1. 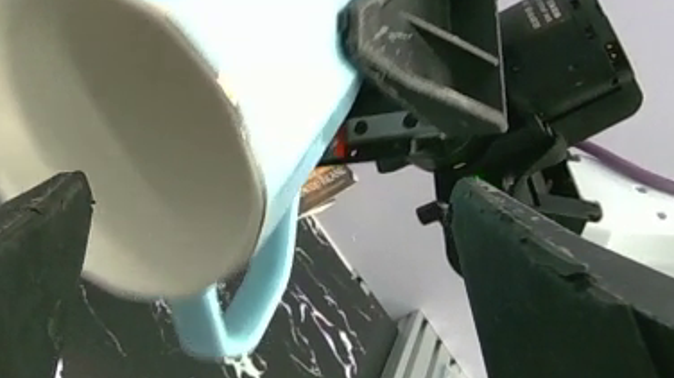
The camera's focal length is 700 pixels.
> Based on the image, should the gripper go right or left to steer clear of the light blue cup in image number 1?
right
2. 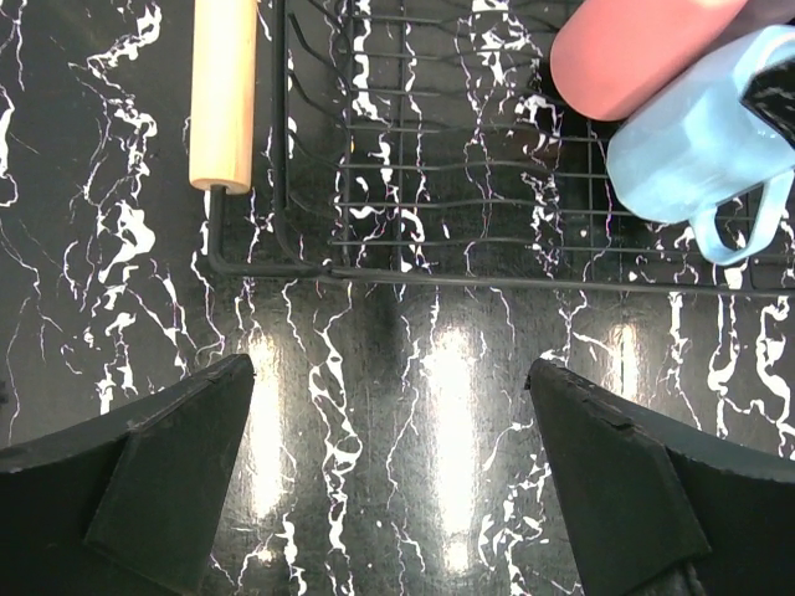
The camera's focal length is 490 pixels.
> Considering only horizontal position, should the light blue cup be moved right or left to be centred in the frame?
left
